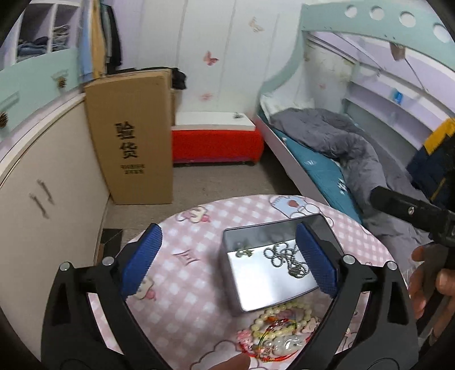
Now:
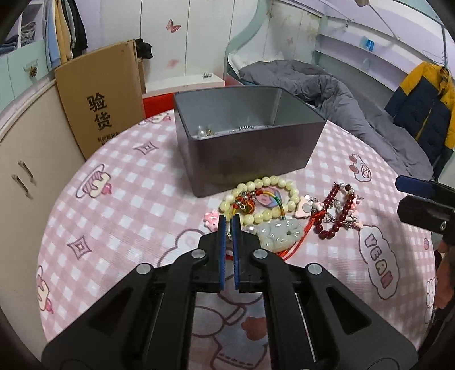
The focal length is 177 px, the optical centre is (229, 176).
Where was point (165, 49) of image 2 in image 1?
[200, 81]
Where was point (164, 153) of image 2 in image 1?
[204, 268]
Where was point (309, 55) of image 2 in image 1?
[338, 102]
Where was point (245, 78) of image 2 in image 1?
[275, 126]
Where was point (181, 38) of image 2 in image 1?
[217, 72]
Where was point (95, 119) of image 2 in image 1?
[121, 147]
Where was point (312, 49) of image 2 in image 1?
[342, 96]
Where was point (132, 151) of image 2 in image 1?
[172, 258]
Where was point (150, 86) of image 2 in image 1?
[180, 118]
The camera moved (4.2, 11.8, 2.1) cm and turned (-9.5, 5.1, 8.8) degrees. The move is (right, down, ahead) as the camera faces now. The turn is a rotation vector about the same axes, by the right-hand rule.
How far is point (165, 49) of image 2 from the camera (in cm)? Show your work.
In image 1: (200, 81)
Lens distortion: too large to triangulate
Estimated depth ≈ 113.3 cm
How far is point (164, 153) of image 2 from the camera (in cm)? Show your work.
In image 1: (204, 268)
Lens distortion: too large to triangulate
Estimated depth ≈ 20.0 cm
